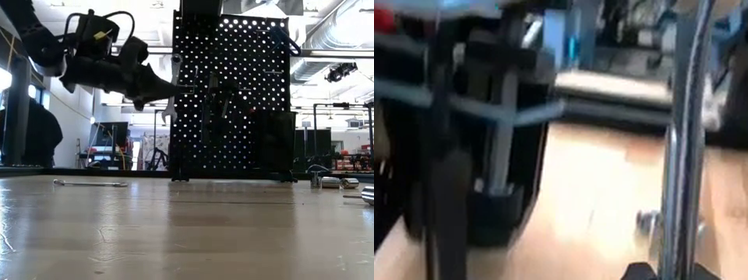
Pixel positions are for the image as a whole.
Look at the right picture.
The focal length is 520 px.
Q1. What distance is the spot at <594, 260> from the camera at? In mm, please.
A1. 378 millimetres

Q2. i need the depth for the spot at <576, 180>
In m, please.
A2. 0.482 metres

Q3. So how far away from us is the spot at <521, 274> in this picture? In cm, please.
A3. 35.9 centimetres

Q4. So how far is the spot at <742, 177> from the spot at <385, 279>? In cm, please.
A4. 34.5 centimetres

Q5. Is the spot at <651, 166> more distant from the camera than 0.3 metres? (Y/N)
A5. Y

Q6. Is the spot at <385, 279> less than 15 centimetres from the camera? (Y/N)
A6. N

